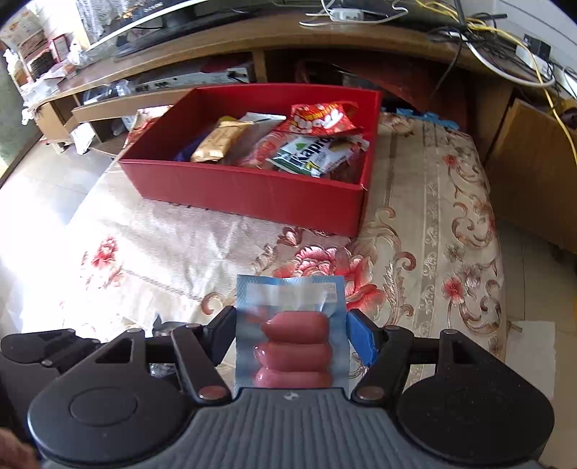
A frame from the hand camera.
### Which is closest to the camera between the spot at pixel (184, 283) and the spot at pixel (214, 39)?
spot at pixel (184, 283)

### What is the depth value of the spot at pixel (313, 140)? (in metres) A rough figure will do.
0.25

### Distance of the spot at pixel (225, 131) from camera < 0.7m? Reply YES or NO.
YES.

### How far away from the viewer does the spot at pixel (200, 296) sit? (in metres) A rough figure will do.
0.24

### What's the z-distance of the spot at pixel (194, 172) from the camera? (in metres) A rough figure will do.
0.24

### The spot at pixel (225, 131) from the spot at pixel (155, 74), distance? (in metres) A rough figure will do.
0.39

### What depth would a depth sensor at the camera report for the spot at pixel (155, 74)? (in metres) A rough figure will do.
0.46

